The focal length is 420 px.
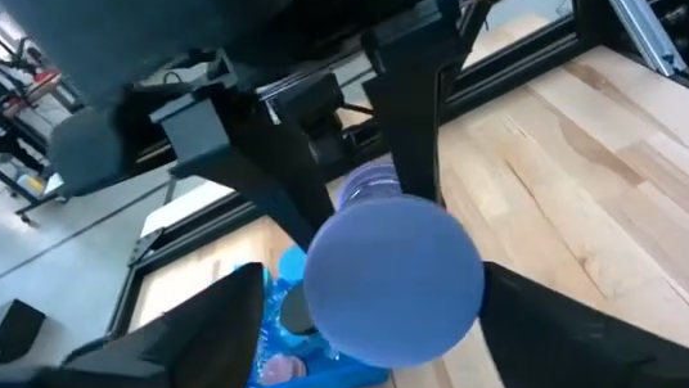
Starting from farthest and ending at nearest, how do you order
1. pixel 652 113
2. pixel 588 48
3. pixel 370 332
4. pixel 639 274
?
1. pixel 588 48
2. pixel 652 113
3. pixel 639 274
4. pixel 370 332

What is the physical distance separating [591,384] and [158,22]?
92 millimetres

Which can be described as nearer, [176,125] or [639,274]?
[176,125]

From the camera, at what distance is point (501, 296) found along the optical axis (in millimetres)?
91

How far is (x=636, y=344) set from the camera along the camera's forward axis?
6.4 centimetres

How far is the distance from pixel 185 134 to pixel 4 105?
462.0 cm

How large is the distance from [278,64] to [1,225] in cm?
535.0

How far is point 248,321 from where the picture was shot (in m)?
0.089

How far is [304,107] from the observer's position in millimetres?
501

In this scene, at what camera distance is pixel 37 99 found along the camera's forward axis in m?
4.044

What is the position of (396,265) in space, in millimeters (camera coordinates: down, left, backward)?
(18, -13, -103)

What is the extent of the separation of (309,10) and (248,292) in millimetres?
83

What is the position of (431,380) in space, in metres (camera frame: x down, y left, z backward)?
(0.150, -0.069, -0.330)

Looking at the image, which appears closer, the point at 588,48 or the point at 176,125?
the point at 176,125

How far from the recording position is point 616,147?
40.8 cm

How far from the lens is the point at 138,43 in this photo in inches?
2.84

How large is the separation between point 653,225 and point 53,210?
14.836ft

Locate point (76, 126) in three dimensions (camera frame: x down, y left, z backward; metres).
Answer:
(-0.022, 0.089, -0.134)

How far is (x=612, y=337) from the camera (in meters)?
0.066

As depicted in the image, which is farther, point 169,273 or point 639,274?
point 169,273

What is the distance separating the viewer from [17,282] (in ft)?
9.952

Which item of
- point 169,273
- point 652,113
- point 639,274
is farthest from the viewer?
point 169,273

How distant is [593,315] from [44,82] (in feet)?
16.943
